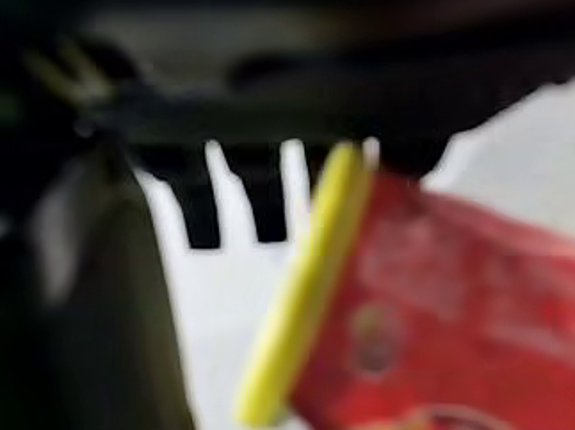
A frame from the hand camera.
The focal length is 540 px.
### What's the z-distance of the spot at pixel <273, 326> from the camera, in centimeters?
Maybe 11.1 centimeters.

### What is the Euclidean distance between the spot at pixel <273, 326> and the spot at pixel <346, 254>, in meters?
My estimate is 0.022 meters.

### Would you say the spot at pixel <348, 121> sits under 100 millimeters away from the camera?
Yes.

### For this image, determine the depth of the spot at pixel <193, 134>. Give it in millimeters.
Estimated at 81 millimeters.

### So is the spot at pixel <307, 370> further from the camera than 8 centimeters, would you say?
Yes.

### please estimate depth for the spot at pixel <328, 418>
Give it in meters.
Roughly 0.113 meters from the viewpoint.

